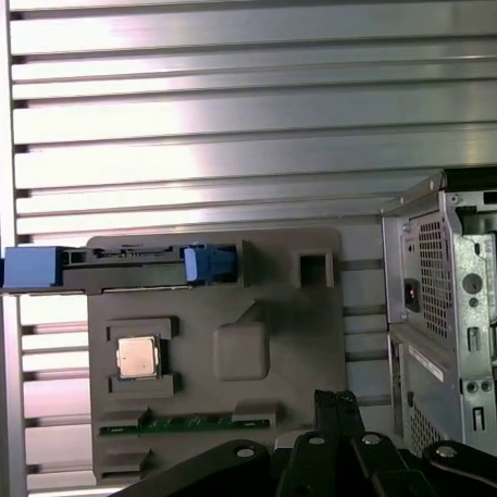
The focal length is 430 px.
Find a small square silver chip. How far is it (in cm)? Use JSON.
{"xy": [137, 352], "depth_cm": 35.0}
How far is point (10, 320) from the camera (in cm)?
36.8
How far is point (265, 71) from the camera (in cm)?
37.9
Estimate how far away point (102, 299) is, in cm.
36.3
